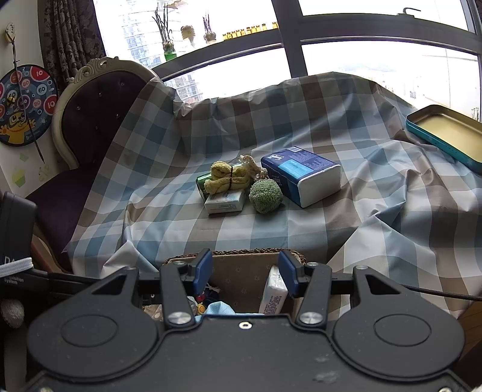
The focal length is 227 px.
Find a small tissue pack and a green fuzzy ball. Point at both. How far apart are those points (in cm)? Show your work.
Small tissue pack: at (224, 202), depth ≈ 43.8 cm
Green fuzzy ball: at (266, 196), depth ≈ 39.3 cm
Difference across the image ≈ 7.8 cm
Depth difference = 43.8 − 39.3 = 4.5 cm
Distance = √(difference across the image² + depth difference²) = √(7.8² + 4.5²) = 9.0 cm
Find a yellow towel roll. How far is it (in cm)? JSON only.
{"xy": [226, 178], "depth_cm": 45.3}
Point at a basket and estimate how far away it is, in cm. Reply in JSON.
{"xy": [240, 255], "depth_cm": 33.1}
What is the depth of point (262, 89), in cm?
71.0
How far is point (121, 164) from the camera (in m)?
0.69
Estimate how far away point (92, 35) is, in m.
0.66
